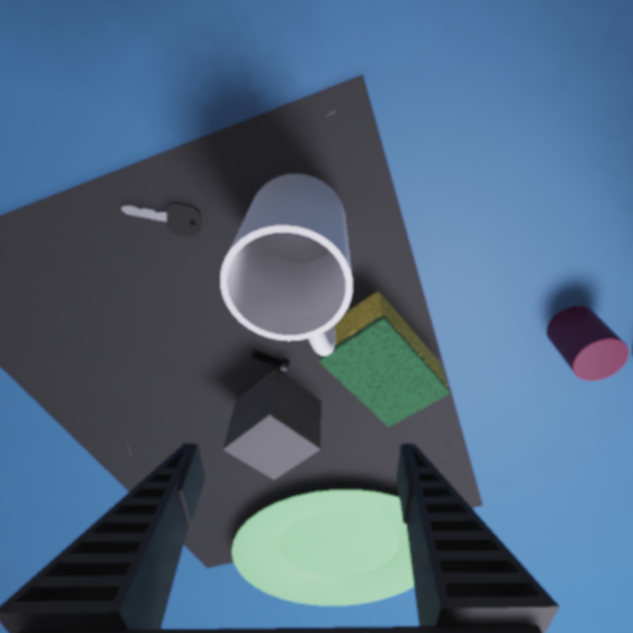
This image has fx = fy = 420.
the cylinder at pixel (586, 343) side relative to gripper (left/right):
right
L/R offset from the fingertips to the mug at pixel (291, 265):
left 0.8 inches
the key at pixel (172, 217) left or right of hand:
left
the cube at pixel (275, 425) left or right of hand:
left
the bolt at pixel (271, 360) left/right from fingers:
left 1.7 inches
